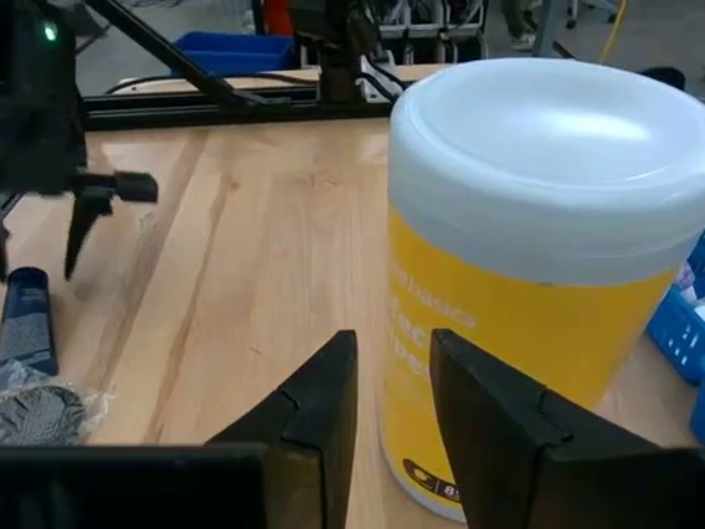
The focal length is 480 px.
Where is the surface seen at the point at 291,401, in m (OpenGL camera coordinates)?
(-0.009, -0.020, -0.069)

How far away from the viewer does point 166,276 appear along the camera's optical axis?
415 millimetres

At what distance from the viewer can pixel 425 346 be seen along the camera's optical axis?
0.591ft

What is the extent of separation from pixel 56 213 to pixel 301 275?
28.6 centimetres

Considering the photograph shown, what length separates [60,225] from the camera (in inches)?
18.78

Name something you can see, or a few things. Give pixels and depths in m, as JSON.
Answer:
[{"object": "yellow wipes canister", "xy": [542, 265], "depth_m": 0.132}]

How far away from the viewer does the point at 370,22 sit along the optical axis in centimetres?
57.2

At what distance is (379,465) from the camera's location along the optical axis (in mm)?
286

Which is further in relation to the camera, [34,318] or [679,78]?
[679,78]

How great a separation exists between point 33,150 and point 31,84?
0.052 metres

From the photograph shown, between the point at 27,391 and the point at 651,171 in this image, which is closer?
the point at 651,171

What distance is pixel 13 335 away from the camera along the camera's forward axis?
1.144 feet

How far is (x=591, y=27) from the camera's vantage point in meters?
3.350

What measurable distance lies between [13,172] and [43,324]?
0.116m

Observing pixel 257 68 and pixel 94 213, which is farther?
pixel 257 68

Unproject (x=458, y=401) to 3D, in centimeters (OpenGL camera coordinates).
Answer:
(1.9, -2.5, -8.5)

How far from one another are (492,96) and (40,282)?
37.9 cm

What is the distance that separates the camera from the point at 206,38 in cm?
233.2
